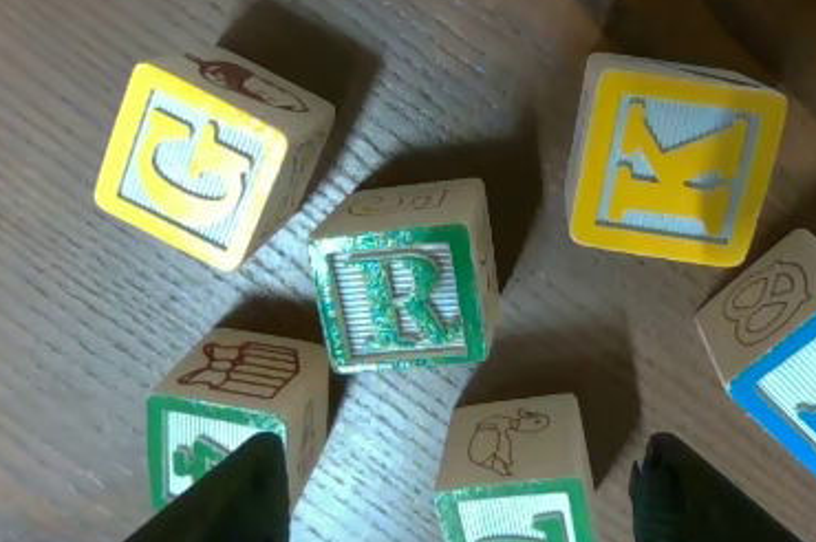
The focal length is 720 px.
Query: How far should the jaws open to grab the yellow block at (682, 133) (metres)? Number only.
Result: 0.031
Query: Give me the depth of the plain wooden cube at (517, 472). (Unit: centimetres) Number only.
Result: 14.2
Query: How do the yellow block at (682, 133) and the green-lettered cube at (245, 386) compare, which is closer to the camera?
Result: yellow block
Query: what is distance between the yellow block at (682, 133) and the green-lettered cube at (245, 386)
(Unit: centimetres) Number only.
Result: 10.0
